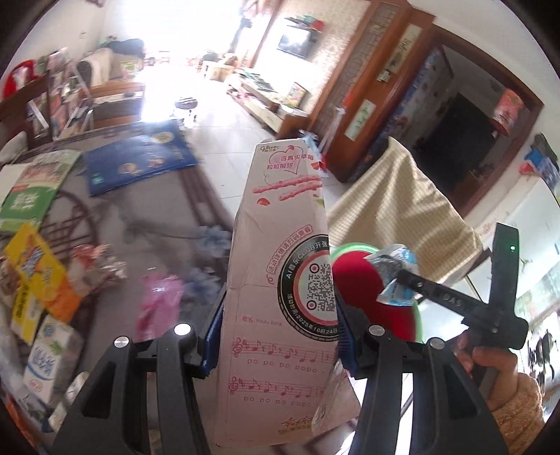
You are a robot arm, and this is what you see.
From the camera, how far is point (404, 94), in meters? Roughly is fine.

1.53 m

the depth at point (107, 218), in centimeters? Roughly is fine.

28 cm

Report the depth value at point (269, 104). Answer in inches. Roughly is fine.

93 in

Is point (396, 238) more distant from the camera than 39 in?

Nope

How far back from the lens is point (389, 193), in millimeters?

548 mm

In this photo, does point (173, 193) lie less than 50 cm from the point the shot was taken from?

Yep

